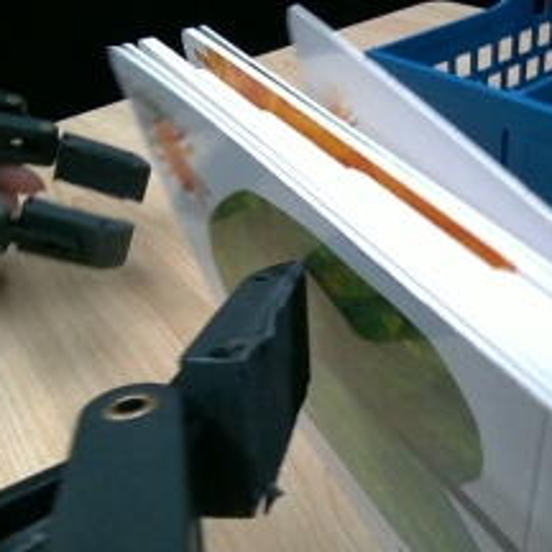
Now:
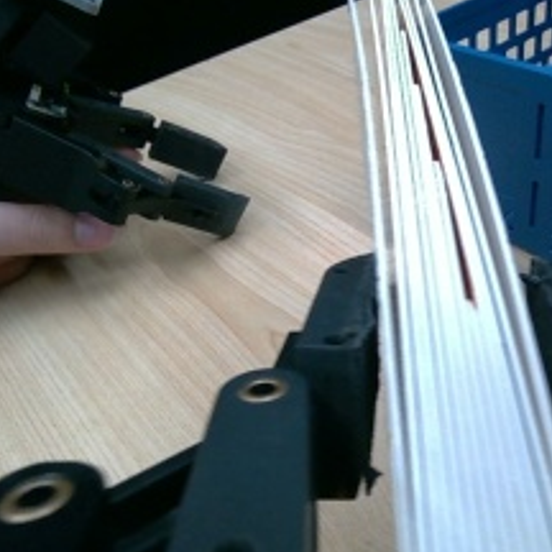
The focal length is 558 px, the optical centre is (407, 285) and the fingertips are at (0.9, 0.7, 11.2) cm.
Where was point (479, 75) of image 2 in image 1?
[446, 98]
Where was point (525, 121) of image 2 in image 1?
[490, 145]
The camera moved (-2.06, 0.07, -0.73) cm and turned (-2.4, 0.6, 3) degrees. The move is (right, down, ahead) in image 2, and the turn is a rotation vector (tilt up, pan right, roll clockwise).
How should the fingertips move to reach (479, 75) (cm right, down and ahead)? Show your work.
In image 1: (446, 98)
Lens distortion: small
Corrected for the turn = (446, 98) rotated by (2.4, -0.6, -3) degrees = (430, 70)
Shift in x = 430 - 479 = -49 px
Pixels from centre = 430 - 407 = 23 px
Depth = (focal length * move right - pixels from centre * move ahead) / shift = (558 * (-2.06) - 23 * (-0.73)) / (-49) = (-1149.48 - (-16.79)) / (-49) = -1132.69 / (-49) = 23.1 cm
Right of the camera = (x - centre x) * depth / focal length = (479 - 407) * 23.1 / 558 = 3.0 cm
Down from the camera = (y - centre y) * depth / focal length = (75 - 285) * 23.1 / 558 = -8.7 cm
Offset = (right, down, depth) - fingertips = (3.0, -8.7, 23.1) - (0.9, 0.7, 11.2) = (2.1, -9.4, 11.9) cm
Is that point where the fingertips would close? no
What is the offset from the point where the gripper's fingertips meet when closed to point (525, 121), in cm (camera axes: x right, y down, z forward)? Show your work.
In image 1: (490, 145)
Lens distortion: small
Corrected for the turn = (490, 145) rotated by (2.4, -0.6, -3) degrees = (477, 116)
Shift in x = 477 - 525 = -48 px
Pixels from centre = 477 - 407 = 70 px
Depth = (focal length * move right - pixels from centre * move ahead) / shift = (558 * (-2.06) - 70 * (-0.73)) / (-48) = (-1149.48 - (-51.1)) / (-48) = -1098.38 / (-48) = 22.9 cm
Right of the camera = (x - centre x) * depth / focal length = (525 - 407) * 22.9 / 558 = 4.8 cm
Down from the camera = (y - centre y) * depth / focal length = (121 - 285) * 22.9 / 558 = -6.7 cm
Offset = (right, down, depth) - fingertips = (4.8, -6.7, 22.9) - (0.9, 0.7, 11.2) = (3.9, -7.4, 11.7) cm
Is that point where the fingertips would close? no
